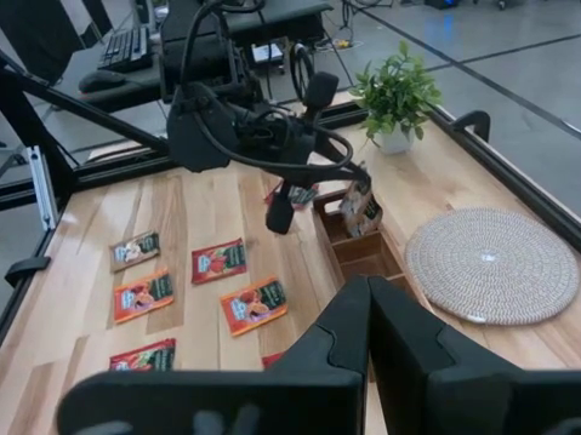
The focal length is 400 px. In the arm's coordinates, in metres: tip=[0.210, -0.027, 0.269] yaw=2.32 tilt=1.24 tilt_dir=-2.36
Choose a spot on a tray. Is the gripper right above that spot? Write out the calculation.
Tray: pixel (357, 252)
Spot straight below the gripper: below the image
Gap right in the image ≈ 0.001 m
Gap up in the image ≈ 0.289 m
Image right, in the arm's axes = (cos(yaw), sin(yaw)) = (cos(2.32), sin(2.32)) = (-0.681, 0.732)
Image up, in the arm's axes = (-sin(yaw), cos(yaw)) = (-0.732, -0.681)
Move = gap right × image right + gap up × image up = 0.001 × (-0.681, 0.732) + 0.289 × (-0.732, -0.681) = (-0.212, -0.196) m
Target = tip + move = (0.210, -0.027) + (-0.212, -0.196) = (-0.002, -0.223) m
Length of the move = √((-0.212)² + (-0.196)²) = 0.289 m
Lined up (within 0.02 m)? 0.289 ≥ 0.02, so no
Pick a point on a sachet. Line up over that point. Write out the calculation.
Sachet: pixel (362, 211)
Spot straight below the gripper: below the image
Gap right in the image ≈ 0.010 m
Gap up in the image ≈ 0.321 m
Image right, in the arm's axes = (cos(yaw), sin(yaw)) = (cos(2.32), sin(2.32)) = (-0.681, 0.732)
Image up, in the arm's axes = (-sin(yaw), cos(yaw)) = (-0.732, -0.681)
Move = gap right × image right + gap up × image up = 0.010 × (-0.681, 0.732) + 0.321 × (-0.732, -0.681) = (-0.242, -0.211) m
Target = tip + move = (0.210, -0.027) + (-0.242, -0.211) = (-0.032, -0.238) m
Length of the move = √((-0.242)² + (-0.211)²) = 0.321 m
Lined up before moving (within 0.02 m)? 0.321 ≥ 0.02, so no
